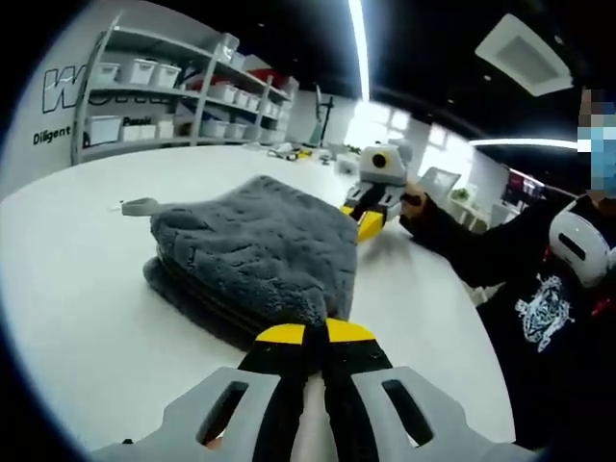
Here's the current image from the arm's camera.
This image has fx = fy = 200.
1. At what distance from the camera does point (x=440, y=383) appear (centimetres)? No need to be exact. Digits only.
11
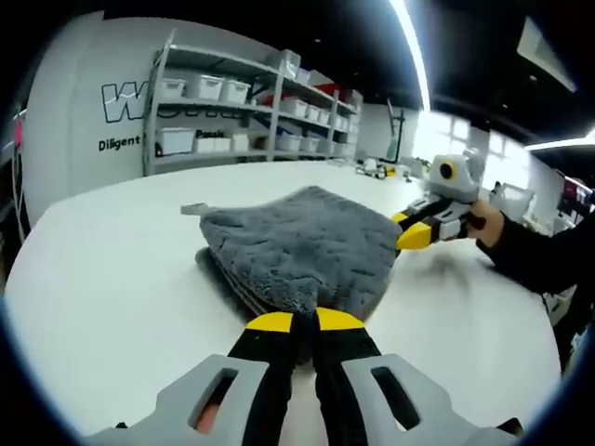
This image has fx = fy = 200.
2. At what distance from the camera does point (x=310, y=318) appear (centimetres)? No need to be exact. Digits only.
11
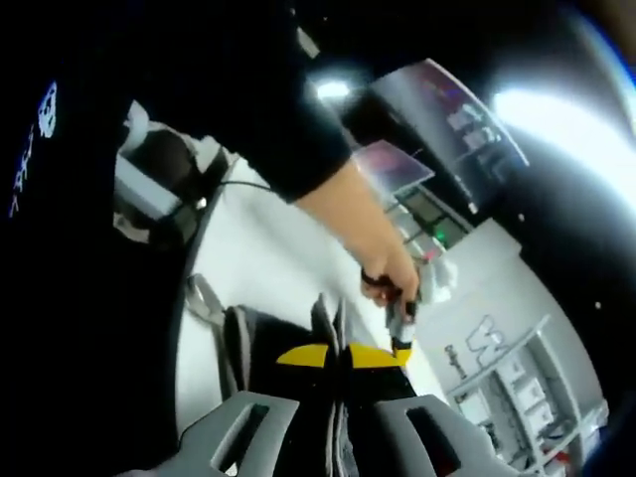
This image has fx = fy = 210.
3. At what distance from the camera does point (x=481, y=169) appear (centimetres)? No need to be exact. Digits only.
53
